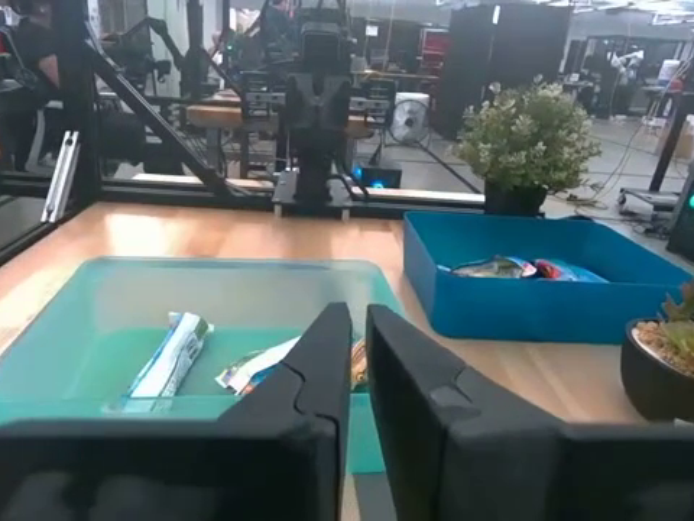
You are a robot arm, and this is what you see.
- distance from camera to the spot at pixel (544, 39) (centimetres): 342
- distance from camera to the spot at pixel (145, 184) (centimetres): 76
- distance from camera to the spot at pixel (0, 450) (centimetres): 3
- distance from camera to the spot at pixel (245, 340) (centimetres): 42
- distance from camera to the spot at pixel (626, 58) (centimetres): 372
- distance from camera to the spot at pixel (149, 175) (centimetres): 78
